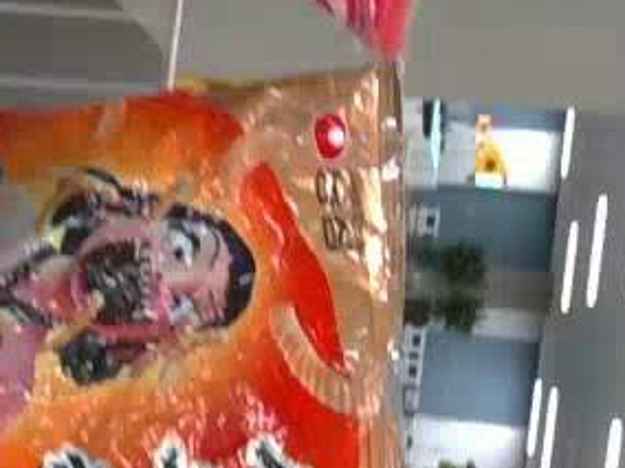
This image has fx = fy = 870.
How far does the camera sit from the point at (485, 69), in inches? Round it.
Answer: 72
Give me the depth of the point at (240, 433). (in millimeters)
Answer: 247
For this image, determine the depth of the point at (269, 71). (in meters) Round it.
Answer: 2.05
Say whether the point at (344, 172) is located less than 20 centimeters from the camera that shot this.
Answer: No.
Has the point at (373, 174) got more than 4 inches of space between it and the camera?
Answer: Yes.
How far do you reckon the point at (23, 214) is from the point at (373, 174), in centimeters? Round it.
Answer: 10
